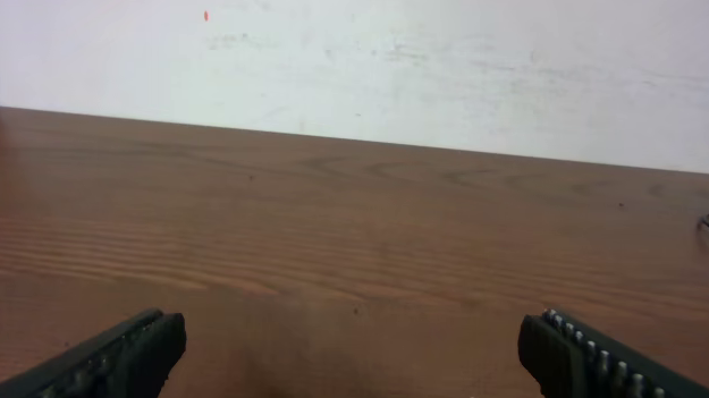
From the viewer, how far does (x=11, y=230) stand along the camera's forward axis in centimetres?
34.8

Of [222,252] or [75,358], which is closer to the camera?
[75,358]

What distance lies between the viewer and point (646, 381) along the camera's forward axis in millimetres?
62

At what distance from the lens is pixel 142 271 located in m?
0.322

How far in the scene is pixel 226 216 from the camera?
0.404m

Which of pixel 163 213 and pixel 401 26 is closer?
pixel 163 213

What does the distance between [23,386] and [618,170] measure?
75.9 centimetres

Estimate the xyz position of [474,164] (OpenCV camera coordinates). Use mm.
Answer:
(190, -54, 584)

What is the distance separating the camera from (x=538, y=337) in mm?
94

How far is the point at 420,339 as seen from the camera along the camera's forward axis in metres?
0.291

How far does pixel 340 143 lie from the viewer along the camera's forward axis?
0.601m

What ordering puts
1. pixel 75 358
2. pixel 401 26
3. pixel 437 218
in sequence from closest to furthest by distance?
pixel 75 358 < pixel 437 218 < pixel 401 26

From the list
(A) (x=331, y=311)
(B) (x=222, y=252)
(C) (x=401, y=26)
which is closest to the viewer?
(A) (x=331, y=311)

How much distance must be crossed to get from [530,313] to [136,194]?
43.1 centimetres

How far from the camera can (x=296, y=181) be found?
0.482 m

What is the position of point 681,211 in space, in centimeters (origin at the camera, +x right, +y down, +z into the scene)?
(46.5, 1.8, 52.0)

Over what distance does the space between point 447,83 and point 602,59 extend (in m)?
0.235

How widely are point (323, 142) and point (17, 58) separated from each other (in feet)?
1.539

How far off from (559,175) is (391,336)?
17.38 inches

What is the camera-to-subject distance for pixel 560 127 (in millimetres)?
609

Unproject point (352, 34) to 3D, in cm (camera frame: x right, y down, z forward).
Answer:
(-0.3, -23.7, 53.1)

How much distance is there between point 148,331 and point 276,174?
0.419 m

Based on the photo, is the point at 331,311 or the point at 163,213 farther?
the point at 163,213
